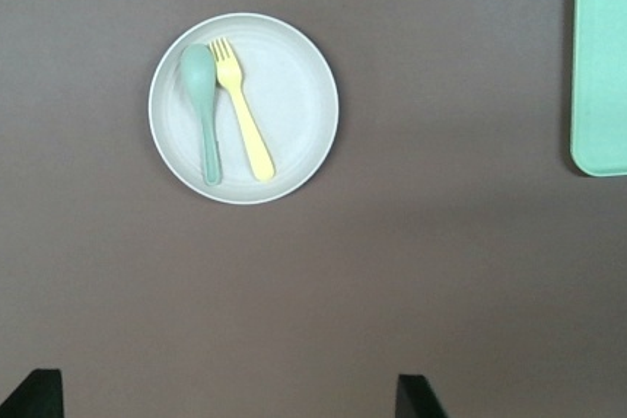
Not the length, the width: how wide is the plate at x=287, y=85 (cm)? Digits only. 20.1
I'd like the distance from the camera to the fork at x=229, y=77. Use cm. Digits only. 59.6
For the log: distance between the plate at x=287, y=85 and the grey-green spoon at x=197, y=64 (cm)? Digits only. 9.9
